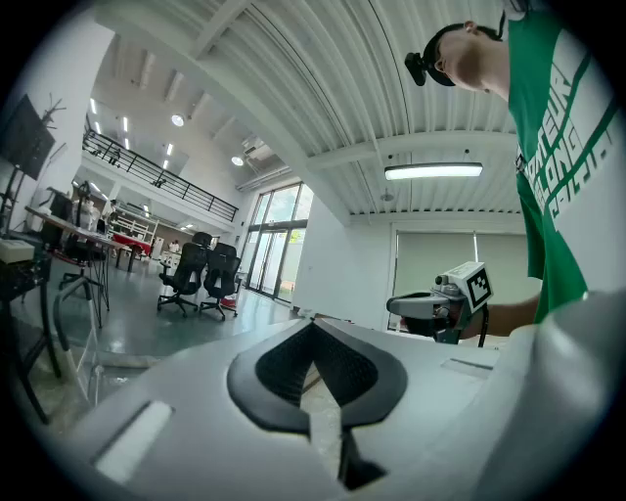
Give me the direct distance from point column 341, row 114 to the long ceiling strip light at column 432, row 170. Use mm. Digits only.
1160
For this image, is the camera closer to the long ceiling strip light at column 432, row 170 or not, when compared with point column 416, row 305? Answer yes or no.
no
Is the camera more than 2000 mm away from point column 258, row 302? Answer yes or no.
yes
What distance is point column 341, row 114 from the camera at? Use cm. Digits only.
122.8
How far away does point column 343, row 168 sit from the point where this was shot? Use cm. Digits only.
208.3
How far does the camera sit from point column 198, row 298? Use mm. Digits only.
2142
